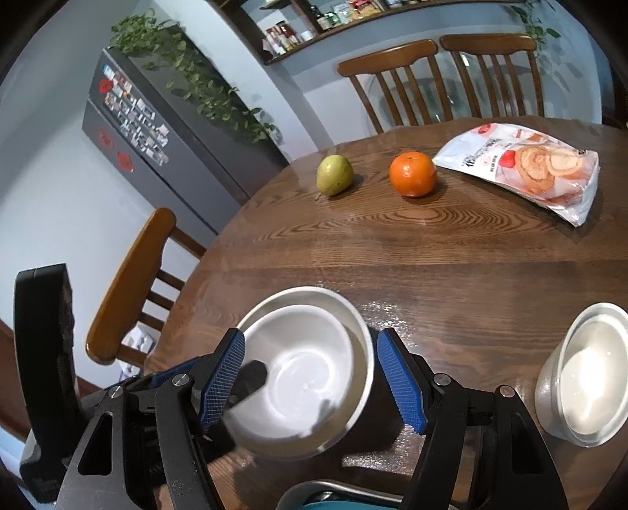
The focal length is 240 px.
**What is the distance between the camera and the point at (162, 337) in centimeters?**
40.5 centimeters

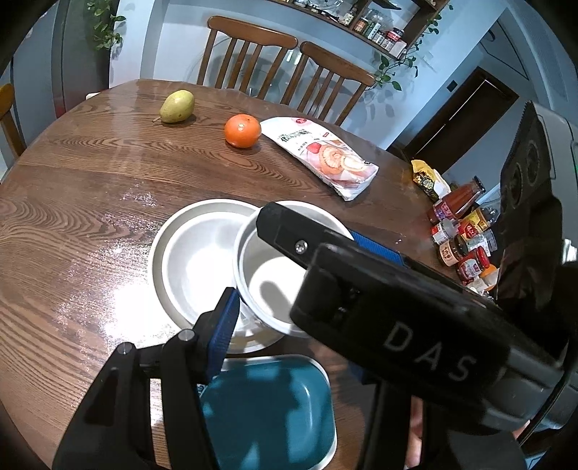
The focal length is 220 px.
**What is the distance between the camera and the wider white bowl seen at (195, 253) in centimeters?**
19.2 centimeters

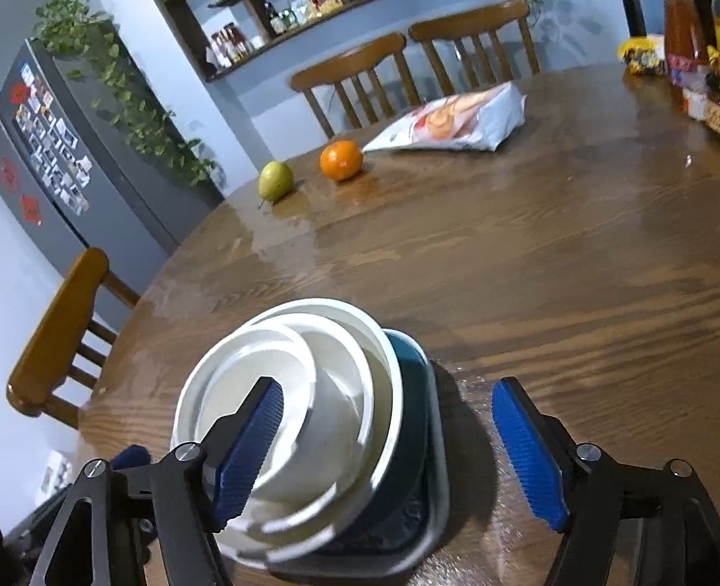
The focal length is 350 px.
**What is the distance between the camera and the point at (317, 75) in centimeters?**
106.4 centimeters

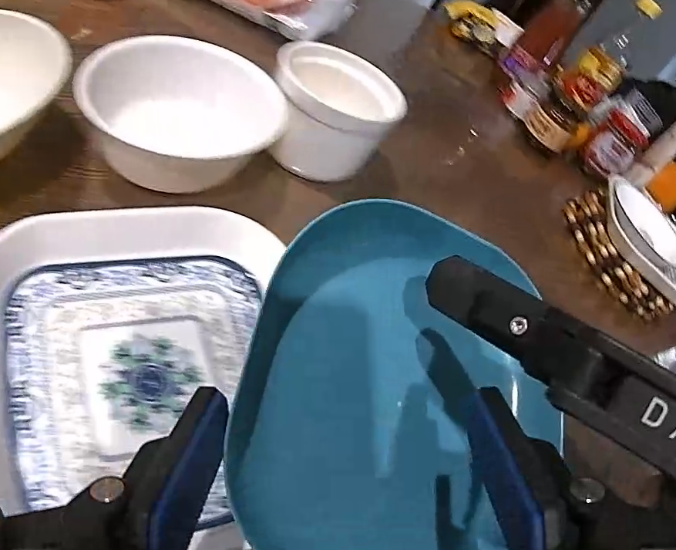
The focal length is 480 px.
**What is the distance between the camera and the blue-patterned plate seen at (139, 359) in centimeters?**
17.7 centimeters

